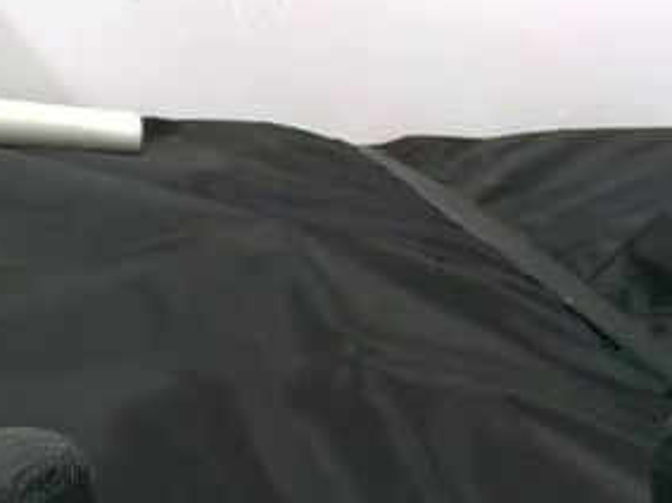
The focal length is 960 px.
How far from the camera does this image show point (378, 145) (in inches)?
28.06

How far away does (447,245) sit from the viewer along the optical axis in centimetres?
48.4

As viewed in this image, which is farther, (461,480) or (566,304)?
(566,304)

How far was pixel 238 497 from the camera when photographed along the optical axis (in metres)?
0.240

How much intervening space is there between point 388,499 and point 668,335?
0.607 feet

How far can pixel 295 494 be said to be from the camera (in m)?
0.245

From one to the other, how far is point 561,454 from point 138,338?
14.2 cm

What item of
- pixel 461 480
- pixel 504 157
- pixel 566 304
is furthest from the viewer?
pixel 504 157

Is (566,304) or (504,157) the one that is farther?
(504,157)

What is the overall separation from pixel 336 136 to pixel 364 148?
38mm

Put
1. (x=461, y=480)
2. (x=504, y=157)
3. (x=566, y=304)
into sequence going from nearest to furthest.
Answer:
1. (x=461, y=480)
2. (x=566, y=304)
3. (x=504, y=157)

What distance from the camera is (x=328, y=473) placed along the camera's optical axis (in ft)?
0.845

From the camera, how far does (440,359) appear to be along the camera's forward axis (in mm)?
340

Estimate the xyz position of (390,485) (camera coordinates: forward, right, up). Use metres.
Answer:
(0.257, 0.014, -0.063)

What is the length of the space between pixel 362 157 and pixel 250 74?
0.354 ft

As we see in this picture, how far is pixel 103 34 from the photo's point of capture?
651 millimetres

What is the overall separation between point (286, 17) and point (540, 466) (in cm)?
47.0

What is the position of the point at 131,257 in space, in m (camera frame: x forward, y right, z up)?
(0.386, -0.083, -0.002)

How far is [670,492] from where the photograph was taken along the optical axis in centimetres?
9.9

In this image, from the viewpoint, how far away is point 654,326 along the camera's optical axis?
397mm

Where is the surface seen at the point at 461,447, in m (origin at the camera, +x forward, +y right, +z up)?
(0.283, 0.037, -0.058)

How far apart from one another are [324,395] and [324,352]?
3.0 centimetres
